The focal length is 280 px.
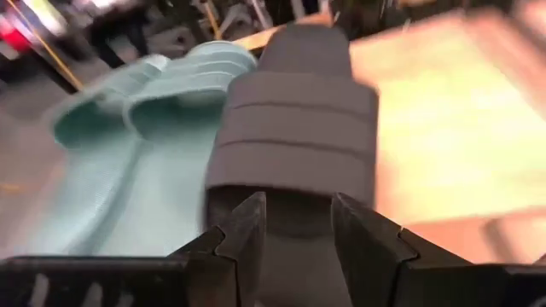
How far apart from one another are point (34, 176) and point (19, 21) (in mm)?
1165

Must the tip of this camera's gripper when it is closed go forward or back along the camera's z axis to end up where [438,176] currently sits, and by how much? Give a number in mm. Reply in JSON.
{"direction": "forward", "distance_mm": 58}

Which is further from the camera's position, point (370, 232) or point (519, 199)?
point (519, 199)

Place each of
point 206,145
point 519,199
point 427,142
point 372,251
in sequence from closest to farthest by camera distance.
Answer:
1. point 372,251
2. point 519,199
3. point 427,142
4. point 206,145

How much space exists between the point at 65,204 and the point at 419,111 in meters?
0.28

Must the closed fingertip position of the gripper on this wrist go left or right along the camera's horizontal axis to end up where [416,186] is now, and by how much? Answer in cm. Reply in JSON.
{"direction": "right", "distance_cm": 7.6}

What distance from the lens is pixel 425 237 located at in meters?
0.15

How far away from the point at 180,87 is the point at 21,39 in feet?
7.25

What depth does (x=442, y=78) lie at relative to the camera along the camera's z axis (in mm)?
216

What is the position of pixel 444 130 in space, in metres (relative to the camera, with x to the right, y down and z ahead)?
(0.115, -0.017, 0.186)

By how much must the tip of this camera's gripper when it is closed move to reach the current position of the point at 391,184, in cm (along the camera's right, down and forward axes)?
(6.3, -0.1, 6.5)

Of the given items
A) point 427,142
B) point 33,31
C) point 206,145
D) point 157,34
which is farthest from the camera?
point 157,34

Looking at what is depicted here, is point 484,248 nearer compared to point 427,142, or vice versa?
point 484,248

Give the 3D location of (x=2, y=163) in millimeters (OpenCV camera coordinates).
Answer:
(-2449, 62, 2457)

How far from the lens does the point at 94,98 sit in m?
0.25

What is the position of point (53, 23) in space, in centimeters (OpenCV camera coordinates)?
(-137.1, -82.0, 168.5)

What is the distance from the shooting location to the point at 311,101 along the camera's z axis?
6.02 inches

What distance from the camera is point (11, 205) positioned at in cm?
202.4

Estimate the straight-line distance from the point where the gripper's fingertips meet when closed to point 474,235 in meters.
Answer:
0.11

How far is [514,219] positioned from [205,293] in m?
0.18

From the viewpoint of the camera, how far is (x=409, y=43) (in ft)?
0.84

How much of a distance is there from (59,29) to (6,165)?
60.35 inches

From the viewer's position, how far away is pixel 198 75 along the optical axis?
0.23 m

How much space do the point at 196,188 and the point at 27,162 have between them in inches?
117.65

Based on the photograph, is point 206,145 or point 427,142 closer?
point 427,142

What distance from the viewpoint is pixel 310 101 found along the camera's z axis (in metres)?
0.15

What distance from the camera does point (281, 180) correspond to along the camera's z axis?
128 millimetres
